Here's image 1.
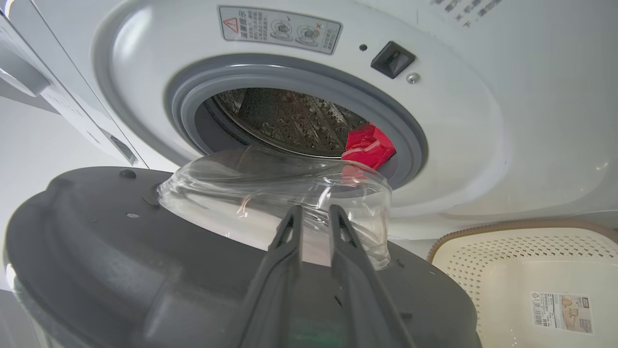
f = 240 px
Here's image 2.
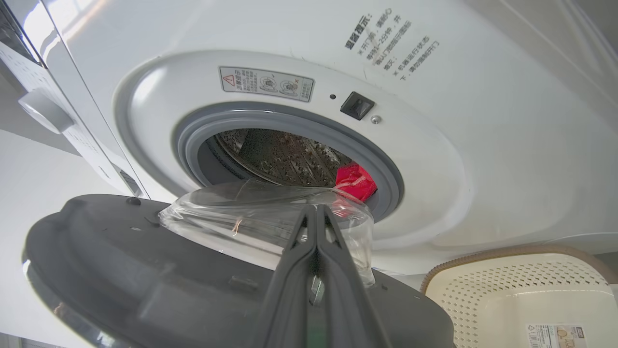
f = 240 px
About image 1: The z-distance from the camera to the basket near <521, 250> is 40.2 centimeters.
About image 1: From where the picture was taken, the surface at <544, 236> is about 33.6 centimeters away.
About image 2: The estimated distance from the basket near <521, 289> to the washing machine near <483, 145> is 39.9 centimeters.
